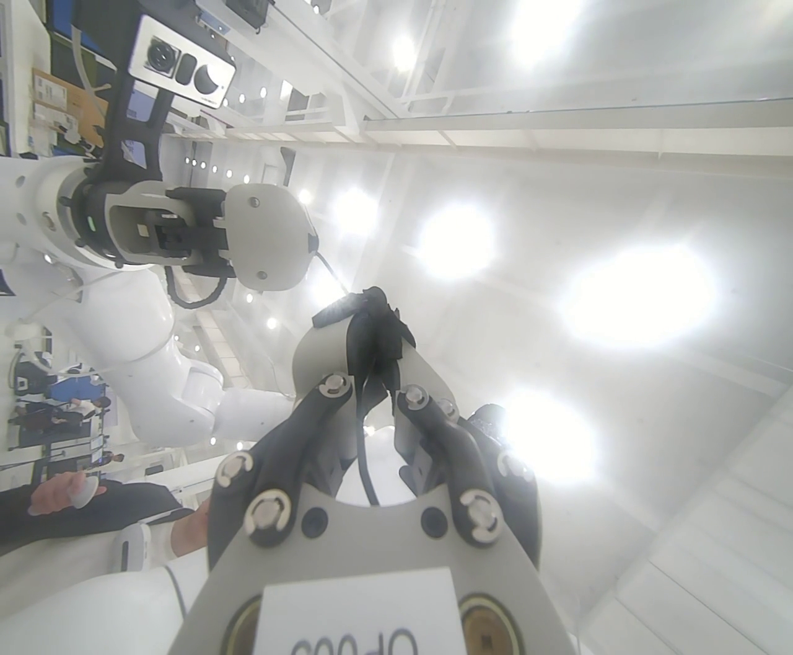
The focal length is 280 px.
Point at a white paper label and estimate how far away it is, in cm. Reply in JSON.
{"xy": [409, 613], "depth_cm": 4.9}
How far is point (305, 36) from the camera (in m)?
4.385
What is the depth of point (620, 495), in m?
3.870
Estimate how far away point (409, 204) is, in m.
5.082
